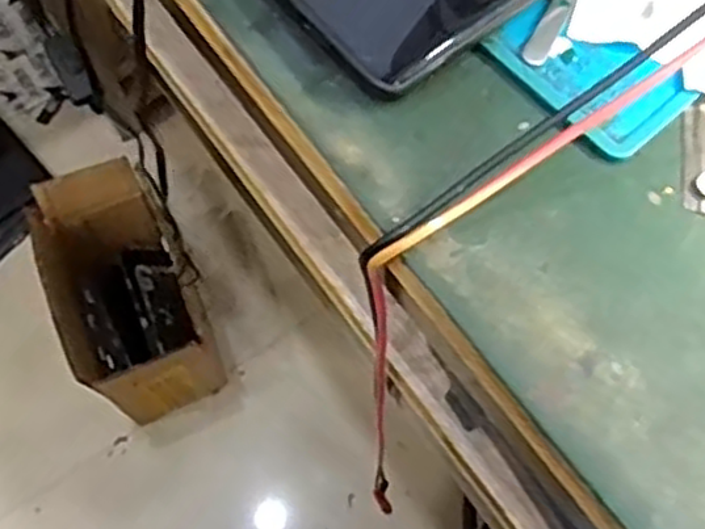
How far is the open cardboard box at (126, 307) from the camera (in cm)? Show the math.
Edge pixels: (79, 168), (164, 416)
Physical size ≈ 29.3 cm
Size in the image = √((164 − 79)² + (416 − 168)²) = 262 px
Focal length ≈ 860 px
Distance from the camera = focal length × physical size / size in the image = 860 × 29.3 / 262 = 96.2 cm
